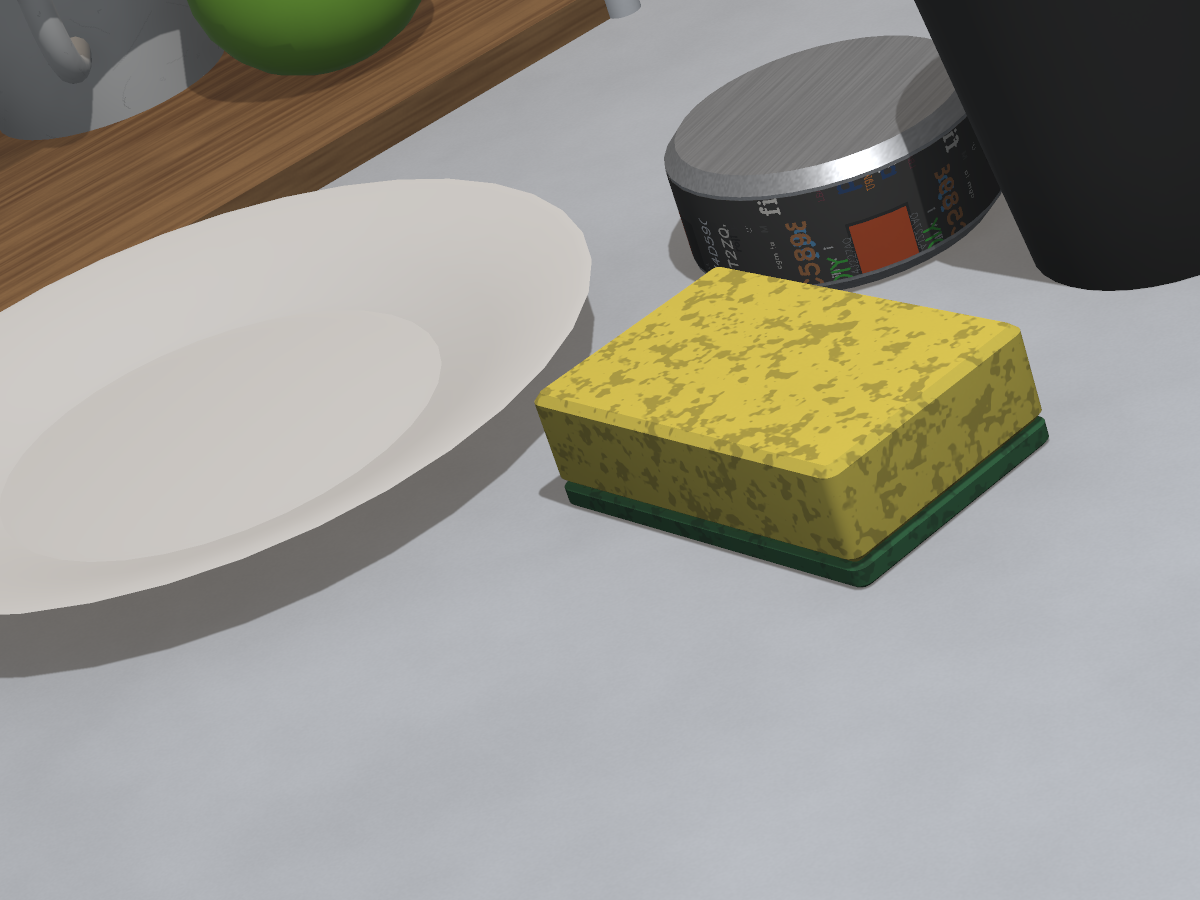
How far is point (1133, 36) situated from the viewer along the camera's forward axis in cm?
71.0

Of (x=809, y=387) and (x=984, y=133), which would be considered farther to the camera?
(x=984, y=133)

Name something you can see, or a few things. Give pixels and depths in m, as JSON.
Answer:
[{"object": "plate", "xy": [265, 375], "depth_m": 0.851}, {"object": "sponge", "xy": [795, 421], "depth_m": 0.683}]

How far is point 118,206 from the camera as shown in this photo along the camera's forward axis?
3.193 ft

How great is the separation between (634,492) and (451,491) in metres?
0.066

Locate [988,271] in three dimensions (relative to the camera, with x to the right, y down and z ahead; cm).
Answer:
(9.6, -4.4, 78.5)

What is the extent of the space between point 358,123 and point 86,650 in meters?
0.267

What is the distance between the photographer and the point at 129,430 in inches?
33.34

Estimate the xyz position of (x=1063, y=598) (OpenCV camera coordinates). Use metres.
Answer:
(0.095, 0.030, 0.648)

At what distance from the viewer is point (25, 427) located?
2.836ft

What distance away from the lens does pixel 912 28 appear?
0.935 m

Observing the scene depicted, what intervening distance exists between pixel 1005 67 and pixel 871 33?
0.220 meters

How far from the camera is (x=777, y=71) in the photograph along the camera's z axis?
84.4 cm

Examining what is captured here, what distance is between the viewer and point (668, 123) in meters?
0.929

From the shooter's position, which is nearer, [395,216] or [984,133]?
[984,133]

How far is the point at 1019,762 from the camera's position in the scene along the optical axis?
60.4 cm

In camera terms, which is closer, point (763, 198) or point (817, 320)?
point (817, 320)

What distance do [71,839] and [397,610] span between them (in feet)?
0.306
